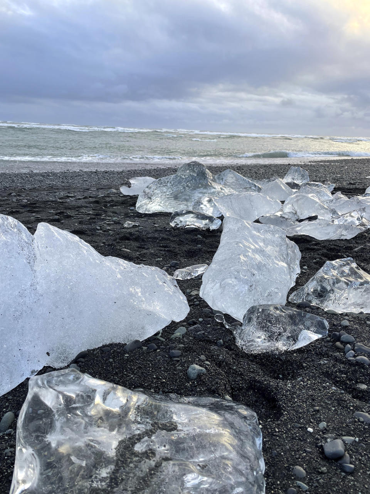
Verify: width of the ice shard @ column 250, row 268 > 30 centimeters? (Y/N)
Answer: Y
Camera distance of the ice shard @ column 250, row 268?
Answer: Close to 184 centimeters.
